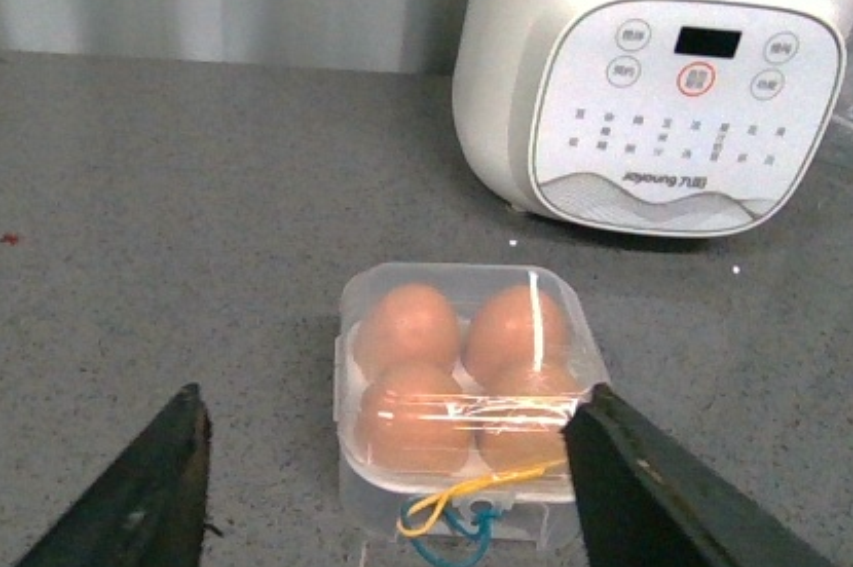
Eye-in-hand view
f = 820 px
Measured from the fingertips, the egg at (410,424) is 7.1in away.
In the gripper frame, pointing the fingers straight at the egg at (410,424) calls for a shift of 1.0in right and 4.8in down.
